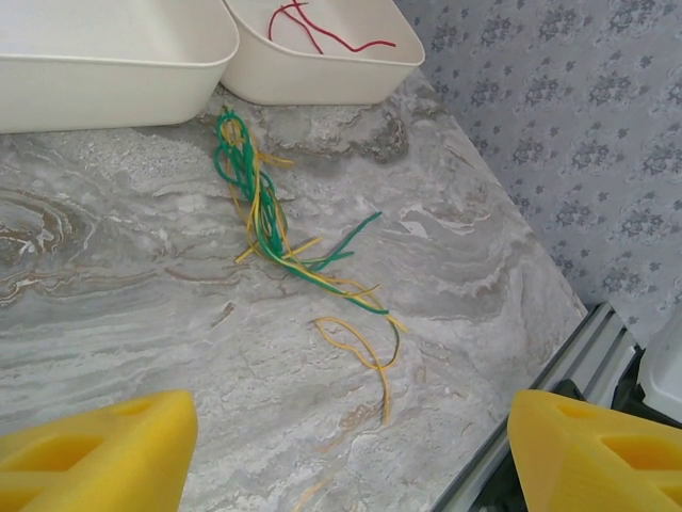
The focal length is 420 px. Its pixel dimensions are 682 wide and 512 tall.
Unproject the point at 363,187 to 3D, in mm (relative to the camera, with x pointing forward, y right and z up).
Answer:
(439, 19, 73)

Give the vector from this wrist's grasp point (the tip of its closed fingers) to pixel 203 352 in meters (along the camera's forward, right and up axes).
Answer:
(0.180, -0.095, -0.028)

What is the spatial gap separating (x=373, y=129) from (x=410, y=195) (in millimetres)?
94

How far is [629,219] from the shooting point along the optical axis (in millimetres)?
568

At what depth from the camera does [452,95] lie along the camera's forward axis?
0.693m

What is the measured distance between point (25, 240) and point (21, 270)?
20 millimetres

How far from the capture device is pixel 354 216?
0.410 m

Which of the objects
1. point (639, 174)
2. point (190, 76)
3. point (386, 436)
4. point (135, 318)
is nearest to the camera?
point (135, 318)

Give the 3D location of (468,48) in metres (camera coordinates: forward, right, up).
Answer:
(0.654, 0.192, 0.328)

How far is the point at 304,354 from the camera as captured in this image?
0.311m

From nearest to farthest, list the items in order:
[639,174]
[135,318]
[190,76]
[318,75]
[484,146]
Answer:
[135,318]
[190,76]
[318,75]
[639,174]
[484,146]

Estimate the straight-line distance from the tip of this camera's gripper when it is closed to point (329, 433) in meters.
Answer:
0.219

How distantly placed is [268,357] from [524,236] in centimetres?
42.2

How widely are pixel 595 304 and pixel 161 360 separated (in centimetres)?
61.7

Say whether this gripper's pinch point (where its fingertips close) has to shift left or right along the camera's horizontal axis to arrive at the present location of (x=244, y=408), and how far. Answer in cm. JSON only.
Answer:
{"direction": "left", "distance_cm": 6.7}

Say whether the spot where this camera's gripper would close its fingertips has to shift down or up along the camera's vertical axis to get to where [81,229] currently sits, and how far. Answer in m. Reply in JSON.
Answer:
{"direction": "up", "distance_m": 0.052}

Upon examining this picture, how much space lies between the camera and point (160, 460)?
7.8 cm

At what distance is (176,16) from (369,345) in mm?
334

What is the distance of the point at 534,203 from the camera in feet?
2.135

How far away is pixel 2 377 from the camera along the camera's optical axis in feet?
0.698

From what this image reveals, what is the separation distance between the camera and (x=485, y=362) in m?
0.413

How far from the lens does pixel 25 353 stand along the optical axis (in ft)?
0.728

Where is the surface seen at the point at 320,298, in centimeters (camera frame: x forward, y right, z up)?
(34.3, -2.1, -3.4)

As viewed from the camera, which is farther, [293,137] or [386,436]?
[293,137]

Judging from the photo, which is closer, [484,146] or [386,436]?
[386,436]

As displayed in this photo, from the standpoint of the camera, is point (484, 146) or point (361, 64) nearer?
point (361, 64)

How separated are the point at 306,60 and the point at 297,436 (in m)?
0.305
